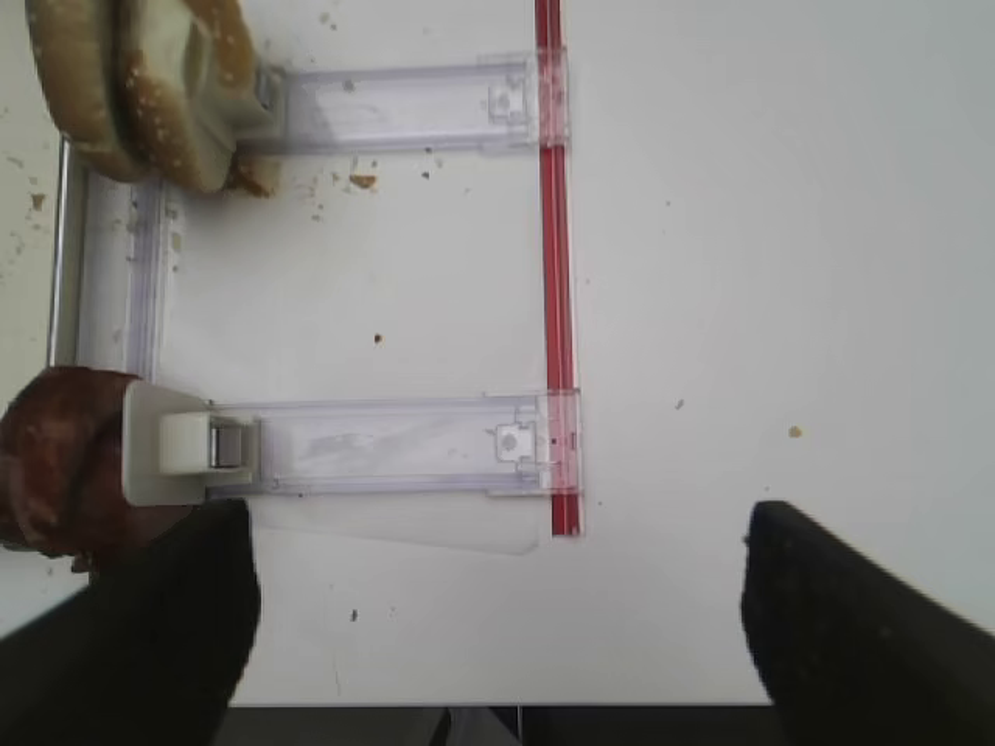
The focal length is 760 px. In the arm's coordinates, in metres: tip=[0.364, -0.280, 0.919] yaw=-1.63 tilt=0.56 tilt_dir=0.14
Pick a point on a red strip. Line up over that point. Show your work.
Red strip: pixel (562, 310)
Going straight down, the gripper lands at: (549, 515)
Offset right in the picture: about 0.005 m
Offset up in the picture: about 0.078 m
Picture right, in the arm's axes = (cos(yaw), sin(yaw)) = (cos(-1.63), sin(-1.63)) = (-0.059, -0.998)
Picture up, in the arm's axes = (-sin(yaw), cos(yaw)) = (0.998, -0.059)
Move = offset right * picture right + offset up * picture up = 0.005 * (-0.059, -0.998) + 0.078 * (0.998, -0.059) = (0.078, -0.010) m
Goal = tip + move = (0.364, -0.280) + (0.078, -0.010) = (0.442, -0.290) m
Length of the move = sqrt(0.078^2 + (-0.010)^2) = 0.079 m
Lined up before the move (within 0.02 m)? 0.079 >= 0.02, so no
